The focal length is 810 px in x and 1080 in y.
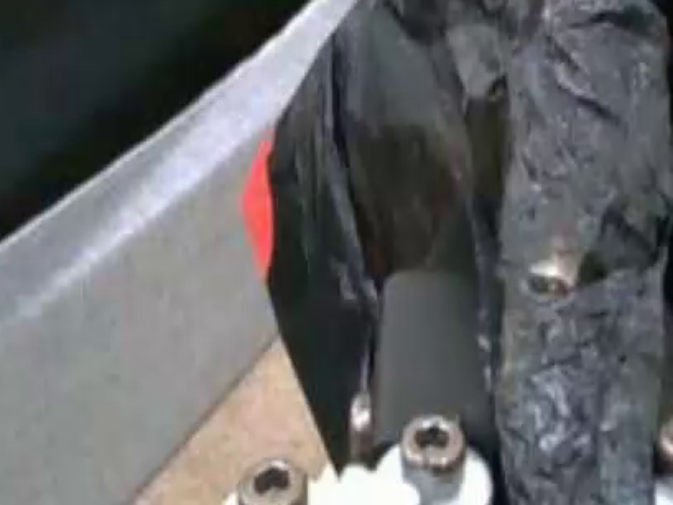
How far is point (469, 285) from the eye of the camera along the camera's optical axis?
0.12 meters

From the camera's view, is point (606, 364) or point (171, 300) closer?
point (606, 364)

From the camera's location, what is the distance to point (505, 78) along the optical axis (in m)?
0.11

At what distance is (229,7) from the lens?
59.6 centimetres

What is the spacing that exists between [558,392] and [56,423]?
18.61 inches

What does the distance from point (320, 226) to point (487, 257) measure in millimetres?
46

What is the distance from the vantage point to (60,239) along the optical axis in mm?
496

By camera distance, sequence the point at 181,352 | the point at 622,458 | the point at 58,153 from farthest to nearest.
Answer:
the point at 181,352 > the point at 58,153 > the point at 622,458

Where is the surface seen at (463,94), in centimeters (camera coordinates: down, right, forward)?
(-1.7, 1.9, 11.5)

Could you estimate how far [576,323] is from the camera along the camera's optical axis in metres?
0.09

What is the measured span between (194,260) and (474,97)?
1.554 feet

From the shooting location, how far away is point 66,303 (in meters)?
0.49

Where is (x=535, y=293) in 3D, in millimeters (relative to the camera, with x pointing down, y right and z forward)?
(4, 24, 94)

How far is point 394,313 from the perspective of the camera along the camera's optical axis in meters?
0.11

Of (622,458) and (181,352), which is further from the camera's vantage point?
(181,352)

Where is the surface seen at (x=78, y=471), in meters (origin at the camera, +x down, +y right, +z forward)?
(0.107, -0.166, 0.545)

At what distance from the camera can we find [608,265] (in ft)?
0.31

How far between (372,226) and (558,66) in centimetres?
4.5

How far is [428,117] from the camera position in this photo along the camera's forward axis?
0.404 feet

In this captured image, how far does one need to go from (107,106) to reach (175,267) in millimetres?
91

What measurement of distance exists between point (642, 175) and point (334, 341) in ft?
0.22

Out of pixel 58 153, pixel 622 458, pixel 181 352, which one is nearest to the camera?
pixel 622 458
